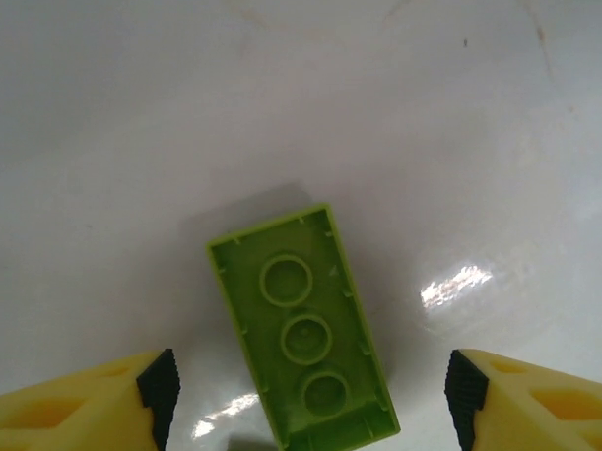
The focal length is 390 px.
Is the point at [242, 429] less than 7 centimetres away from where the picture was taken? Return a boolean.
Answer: false
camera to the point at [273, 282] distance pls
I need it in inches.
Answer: I'd estimate 3.9 inches.
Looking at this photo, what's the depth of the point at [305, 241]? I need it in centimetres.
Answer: About 9.8 centimetres.
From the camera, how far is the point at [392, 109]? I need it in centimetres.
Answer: I'd estimate 10.6 centimetres.
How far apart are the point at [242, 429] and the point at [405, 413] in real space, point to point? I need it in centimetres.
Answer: Estimated: 4.8 centimetres.
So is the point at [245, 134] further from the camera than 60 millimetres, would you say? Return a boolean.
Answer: true
